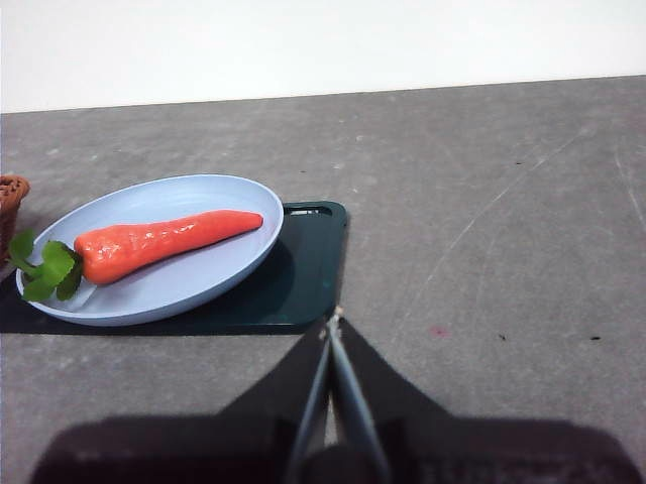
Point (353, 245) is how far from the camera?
0.37 metres
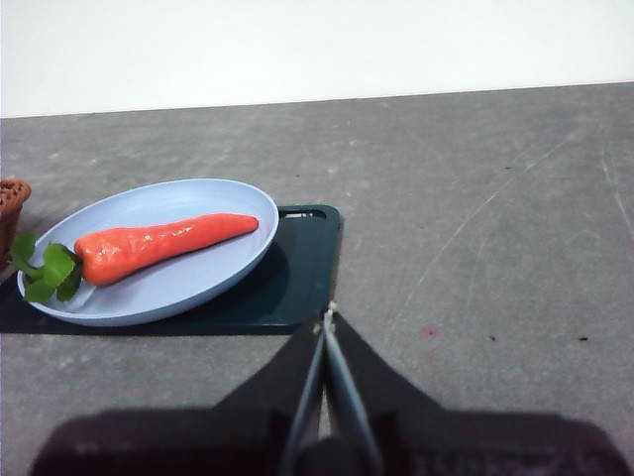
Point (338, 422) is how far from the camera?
0.10 metres
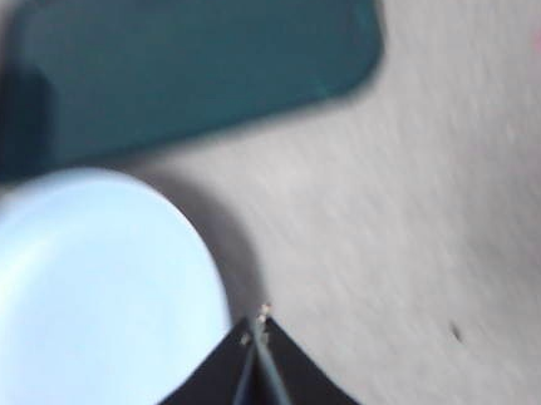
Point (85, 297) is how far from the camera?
0.31 metres
